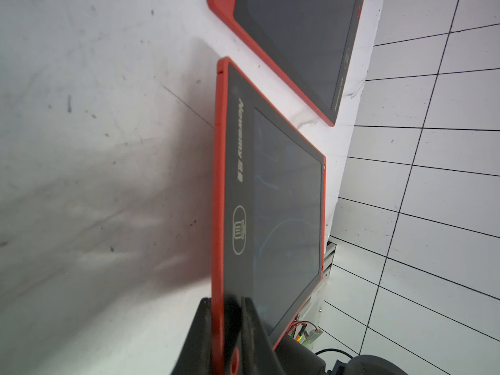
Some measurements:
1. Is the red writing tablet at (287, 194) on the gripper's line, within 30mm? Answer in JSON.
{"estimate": false}
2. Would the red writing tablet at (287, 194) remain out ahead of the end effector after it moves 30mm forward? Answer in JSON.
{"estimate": true}
